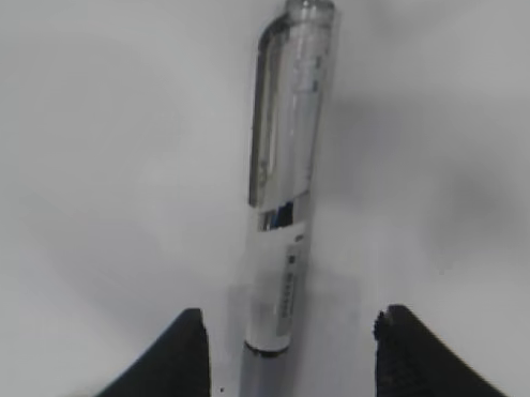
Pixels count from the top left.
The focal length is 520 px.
* **fingertip offset to the grey pen @ x=294, y=56:** 2 mm right; 56 mm up; 22 mm forward.
